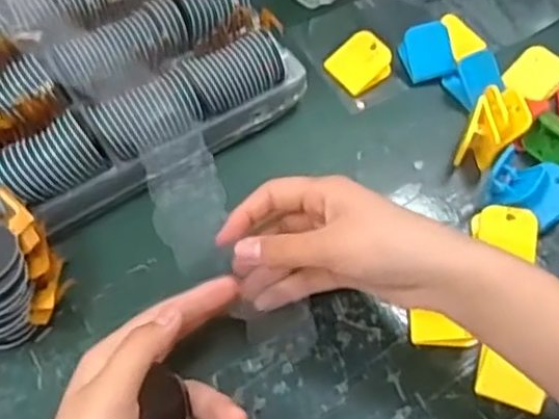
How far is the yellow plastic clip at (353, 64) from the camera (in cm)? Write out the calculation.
Opposite edges: (338, 86), (385, 43)
Physical size: about 4.9 cm
Apparent size = sqrt((385 - 338)^2 + (86 - 43)^2) = 64 px
Focal length: about 650 px
Distance = focal length * physical size / apparent size = 650 * 4.9 / 64 = 49.8 cm
